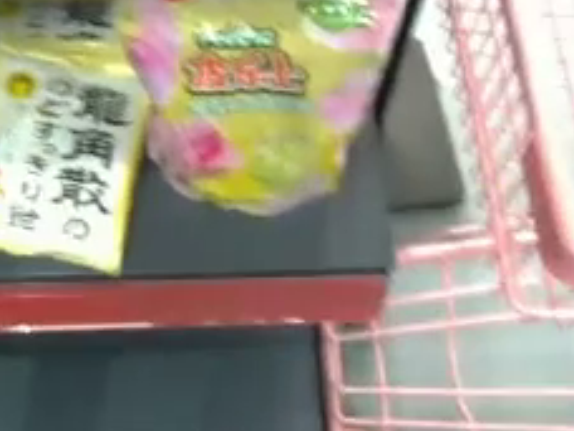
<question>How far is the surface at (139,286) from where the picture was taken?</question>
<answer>62.5 cm.</answer>
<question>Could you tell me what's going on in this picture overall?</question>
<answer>Packaged goods with Japanese writing on them sit on a dark surface with a red front edge, in what looks like a shop. A pink wire basket or cart stands to the right, over a pale floor.</answer>
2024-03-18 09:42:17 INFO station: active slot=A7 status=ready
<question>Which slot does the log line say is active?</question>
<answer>The active slot is A7.</answer>
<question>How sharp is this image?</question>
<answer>It's fairly blurry, with soft edges throughout, though the large black characters can still be made out.</answer>
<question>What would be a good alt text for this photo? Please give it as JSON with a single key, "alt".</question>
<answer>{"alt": "Bags with Japanese text on a dark, red-edged shelf beside a pink wire basket or cart"}</answer>
